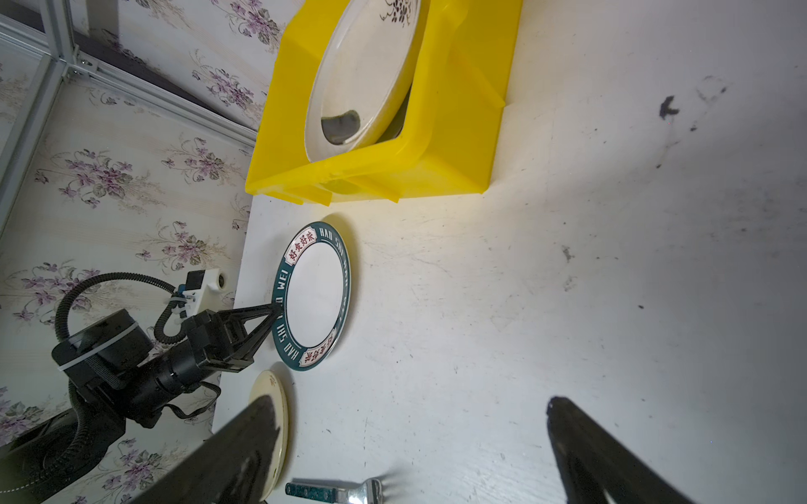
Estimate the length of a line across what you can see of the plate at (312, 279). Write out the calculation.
True span ≈ 18.4 cm
Edges: (310, 369), (313, 222)
Span in the image = sqrt((313 - 310)^2 + (369 - 222)^2) = 147 px
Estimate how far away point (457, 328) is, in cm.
22.3
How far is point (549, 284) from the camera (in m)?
0.181
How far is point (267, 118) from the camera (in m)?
0.430
